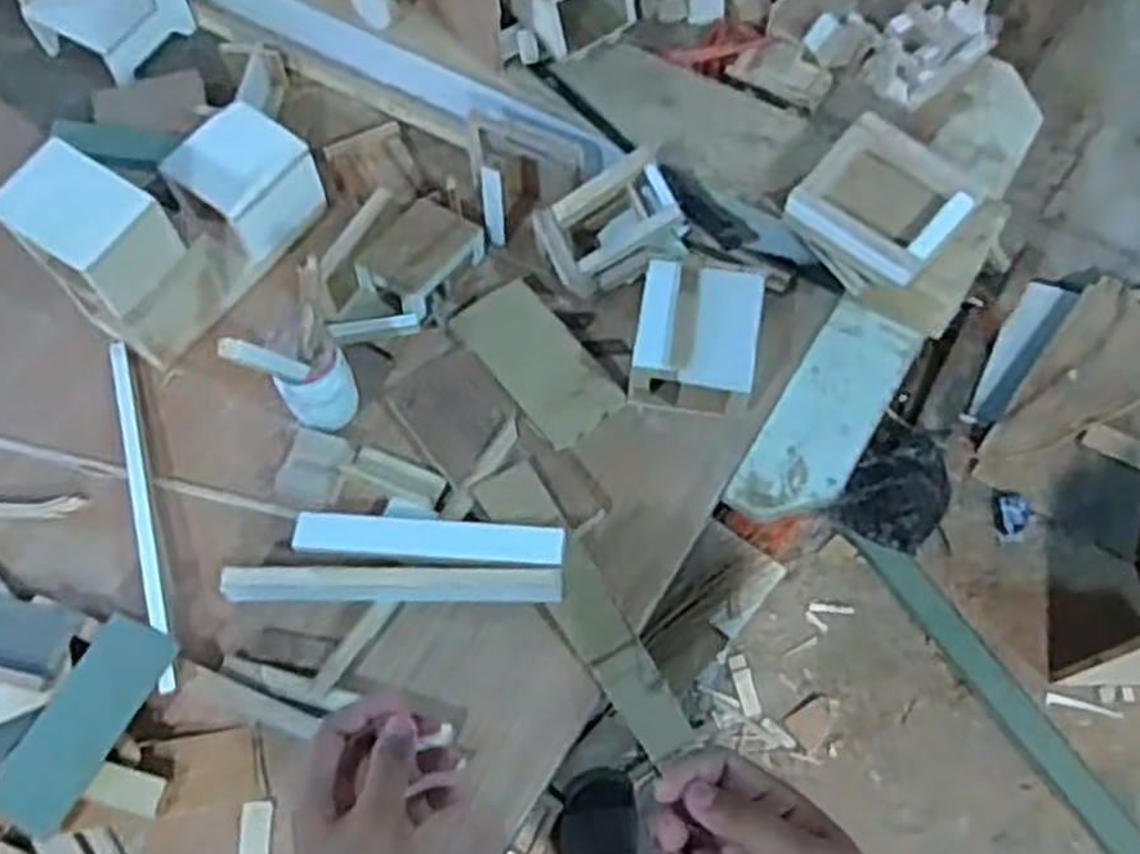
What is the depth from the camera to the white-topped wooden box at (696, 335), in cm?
85.4
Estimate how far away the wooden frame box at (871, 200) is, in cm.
83.5
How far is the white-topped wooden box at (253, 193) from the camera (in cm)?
92.1
